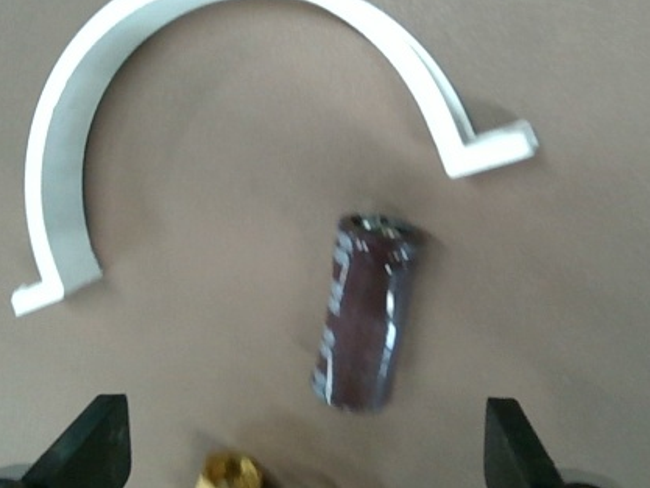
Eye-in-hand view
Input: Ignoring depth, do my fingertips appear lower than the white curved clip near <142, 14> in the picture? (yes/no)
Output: yes
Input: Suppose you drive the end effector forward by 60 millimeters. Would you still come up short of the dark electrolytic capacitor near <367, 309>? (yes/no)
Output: no
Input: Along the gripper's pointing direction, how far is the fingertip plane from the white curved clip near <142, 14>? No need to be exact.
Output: 5 centimeters
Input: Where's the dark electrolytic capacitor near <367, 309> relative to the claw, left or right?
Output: right
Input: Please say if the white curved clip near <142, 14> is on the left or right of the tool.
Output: left
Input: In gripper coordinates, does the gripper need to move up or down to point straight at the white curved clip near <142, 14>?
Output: up
